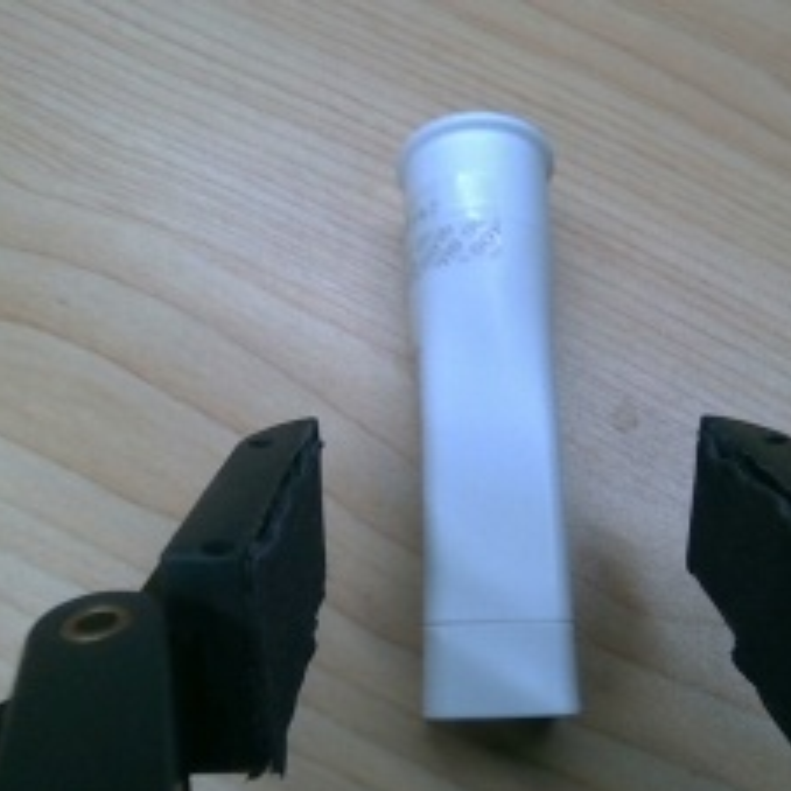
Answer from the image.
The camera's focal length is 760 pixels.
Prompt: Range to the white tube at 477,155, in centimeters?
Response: It's 12 centimeters away.

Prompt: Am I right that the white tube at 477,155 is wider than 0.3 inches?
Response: Yep

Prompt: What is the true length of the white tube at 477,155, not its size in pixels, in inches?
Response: I'd guess 3 inches.

